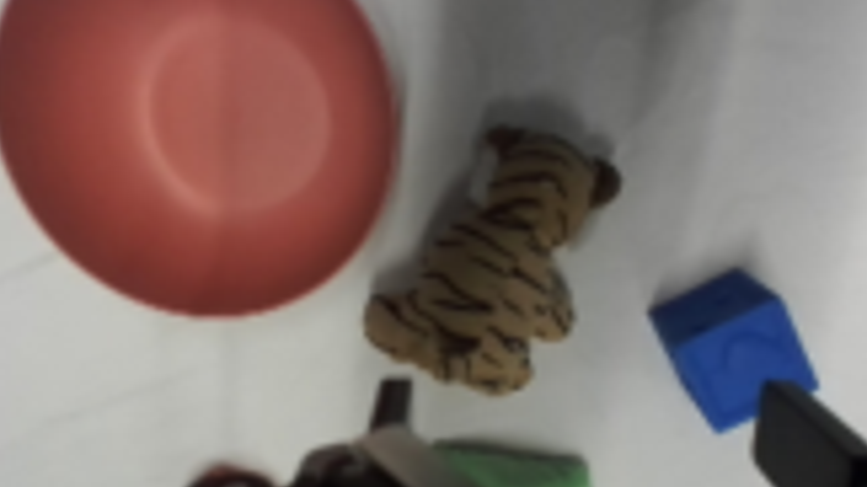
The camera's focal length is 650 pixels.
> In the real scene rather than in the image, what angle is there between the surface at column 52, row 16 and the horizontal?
70 deg.
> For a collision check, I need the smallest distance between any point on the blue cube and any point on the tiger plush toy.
0.04 meters.
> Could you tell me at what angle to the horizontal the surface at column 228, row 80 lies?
2 deg.
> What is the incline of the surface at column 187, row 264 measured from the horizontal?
64 deg.
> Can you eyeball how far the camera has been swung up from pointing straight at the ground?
12 deg.
